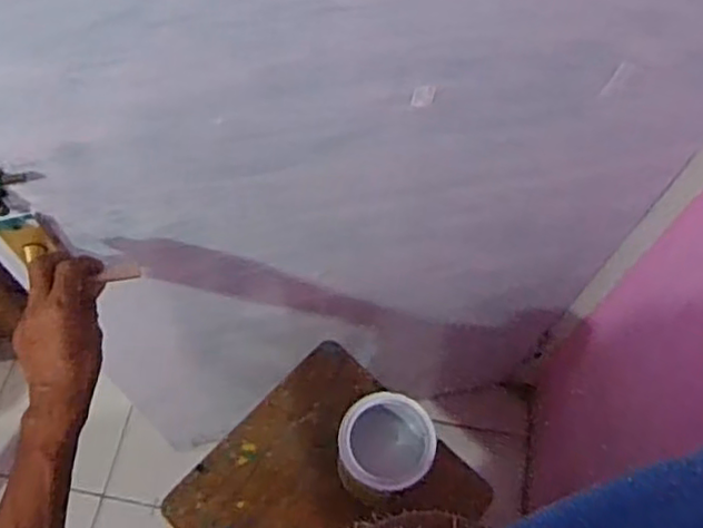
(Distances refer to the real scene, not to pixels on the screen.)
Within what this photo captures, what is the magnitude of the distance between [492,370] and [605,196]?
65.1cm

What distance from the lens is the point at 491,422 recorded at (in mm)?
1540

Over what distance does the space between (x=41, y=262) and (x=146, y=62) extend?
218mm

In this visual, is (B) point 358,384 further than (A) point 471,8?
Yes

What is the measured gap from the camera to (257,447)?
90.3 centimetres

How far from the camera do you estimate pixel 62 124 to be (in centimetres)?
56.0

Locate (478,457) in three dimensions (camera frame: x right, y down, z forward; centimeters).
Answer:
(27.3, 41.4, 154.4)

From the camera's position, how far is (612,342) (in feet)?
4.001

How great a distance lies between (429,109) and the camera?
63.9cm

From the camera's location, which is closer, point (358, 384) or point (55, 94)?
point (55, 94)

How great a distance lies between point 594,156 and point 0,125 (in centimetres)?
62.8

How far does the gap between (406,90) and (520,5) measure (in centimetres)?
11.2

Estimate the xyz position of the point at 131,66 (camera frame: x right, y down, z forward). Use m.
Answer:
(-0.160, -0.144, 0.523)

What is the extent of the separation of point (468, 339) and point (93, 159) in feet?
3.406

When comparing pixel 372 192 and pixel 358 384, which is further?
pixel 358 384

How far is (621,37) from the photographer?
1.961ft

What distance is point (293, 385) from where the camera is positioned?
93.9 cm

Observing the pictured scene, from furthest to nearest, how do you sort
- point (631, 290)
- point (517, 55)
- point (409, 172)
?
point (631, 290) → point (409, 172) → point (517, 55)

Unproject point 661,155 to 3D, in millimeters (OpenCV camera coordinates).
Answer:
(366, -128, 849)

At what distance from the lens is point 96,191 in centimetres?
64.3

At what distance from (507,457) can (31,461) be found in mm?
1167

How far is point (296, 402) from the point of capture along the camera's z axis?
928mm

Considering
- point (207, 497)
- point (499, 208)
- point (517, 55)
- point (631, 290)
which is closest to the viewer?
point (517, 55)
